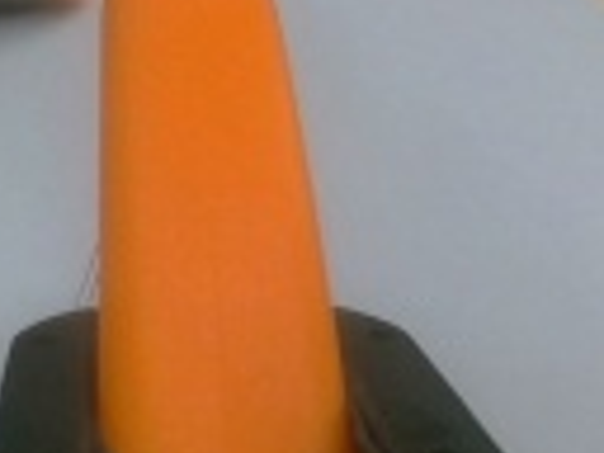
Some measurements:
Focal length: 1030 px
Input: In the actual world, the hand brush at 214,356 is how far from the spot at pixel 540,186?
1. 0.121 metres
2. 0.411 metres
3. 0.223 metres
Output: 3. 0.223 metres
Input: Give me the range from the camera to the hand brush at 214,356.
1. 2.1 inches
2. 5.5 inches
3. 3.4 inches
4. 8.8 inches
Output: 3. 3.4 inches
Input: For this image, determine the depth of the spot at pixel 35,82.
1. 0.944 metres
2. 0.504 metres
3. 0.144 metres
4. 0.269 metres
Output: 4. 0.269 metres
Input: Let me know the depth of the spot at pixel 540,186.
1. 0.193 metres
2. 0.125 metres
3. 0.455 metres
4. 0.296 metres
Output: 4. 0.296 metres
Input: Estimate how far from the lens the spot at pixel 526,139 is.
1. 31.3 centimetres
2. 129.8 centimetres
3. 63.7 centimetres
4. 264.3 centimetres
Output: 1. 31.3 centimetres
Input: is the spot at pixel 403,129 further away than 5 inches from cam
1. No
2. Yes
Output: 2. Yes
